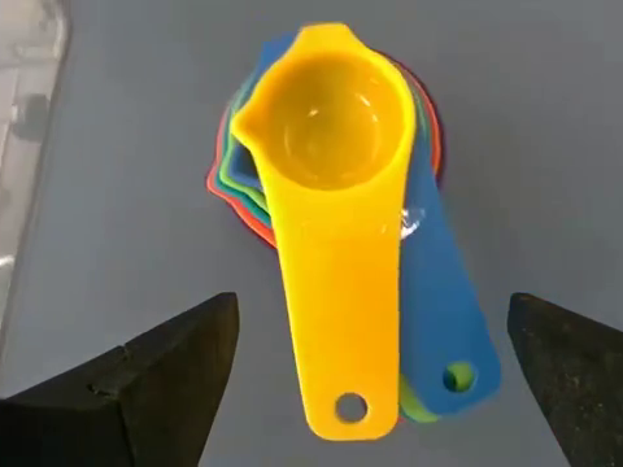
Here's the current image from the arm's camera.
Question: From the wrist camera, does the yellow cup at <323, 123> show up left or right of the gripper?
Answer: The answer is left.

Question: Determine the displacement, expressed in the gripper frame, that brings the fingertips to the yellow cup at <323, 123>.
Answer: Go 1.5 cm left, 4.4 cm up and 4.4 cm forward.

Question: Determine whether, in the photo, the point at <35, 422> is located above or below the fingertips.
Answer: The point at <35, 422> appears below the fingertips in the photo.

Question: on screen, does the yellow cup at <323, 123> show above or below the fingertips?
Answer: In the photo, the yellow cup at <323, 123> is above the fingertips.

